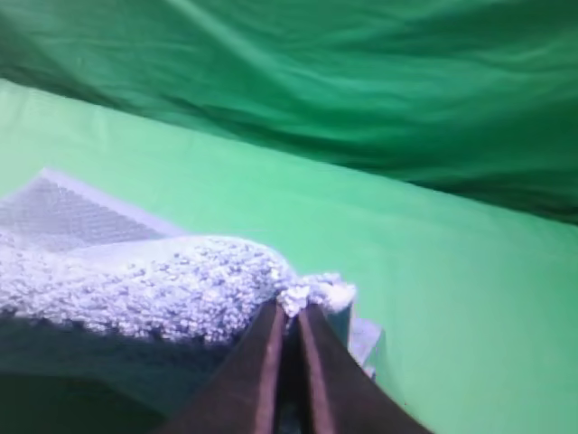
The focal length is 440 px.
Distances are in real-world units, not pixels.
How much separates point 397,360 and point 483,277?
0.406ft

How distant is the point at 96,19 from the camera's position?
0.488 metres

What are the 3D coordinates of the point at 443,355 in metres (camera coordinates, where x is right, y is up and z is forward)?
(0.138, -0.134, 0.399)

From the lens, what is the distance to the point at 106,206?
486 mm

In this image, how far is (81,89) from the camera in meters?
0.593

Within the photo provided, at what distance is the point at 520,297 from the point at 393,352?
138mm

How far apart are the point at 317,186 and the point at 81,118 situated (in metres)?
0.310

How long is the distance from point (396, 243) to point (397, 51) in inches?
7.38

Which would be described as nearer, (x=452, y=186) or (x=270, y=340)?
(x=270, y=340)

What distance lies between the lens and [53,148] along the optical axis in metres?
0.534

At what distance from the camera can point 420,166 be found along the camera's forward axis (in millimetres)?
513

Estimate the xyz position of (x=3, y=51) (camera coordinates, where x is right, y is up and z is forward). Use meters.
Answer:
(-0.370, 0.199, 0.580)

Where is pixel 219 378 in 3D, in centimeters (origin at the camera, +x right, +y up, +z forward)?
(-1.3, -3.1, 8.0)

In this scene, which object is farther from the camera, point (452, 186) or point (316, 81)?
point (452, 186)

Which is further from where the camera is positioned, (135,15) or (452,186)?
(452,186)

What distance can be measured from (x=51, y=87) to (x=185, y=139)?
0.223 meters

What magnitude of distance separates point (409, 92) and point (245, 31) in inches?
6.71

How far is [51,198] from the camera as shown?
19.34 inches

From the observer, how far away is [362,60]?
419 millimetres

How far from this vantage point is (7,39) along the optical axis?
0.557 m

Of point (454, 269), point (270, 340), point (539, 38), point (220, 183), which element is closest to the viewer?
point (270, 340)

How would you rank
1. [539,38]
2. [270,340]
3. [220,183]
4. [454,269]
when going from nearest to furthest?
[270,340] < [539,38] < [454,269] < [220,183]

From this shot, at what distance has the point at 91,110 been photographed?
56.9 centimetres
